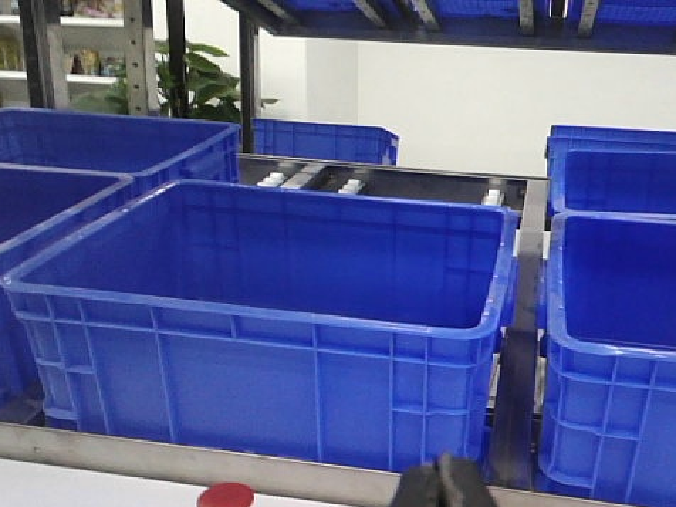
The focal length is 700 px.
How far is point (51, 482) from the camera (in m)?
0.633
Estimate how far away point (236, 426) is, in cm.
62.6
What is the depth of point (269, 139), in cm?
222.7
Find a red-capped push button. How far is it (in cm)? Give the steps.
Pixel: (225, 500)
Edges: (198, 502), (252, 502)
Size in pixels = 252 - 198 = 54 px
True size: about 3.7 cm
Distance = focal length * true size / size in pixels = 700 * 3.7 / 54 = 48.0 cm
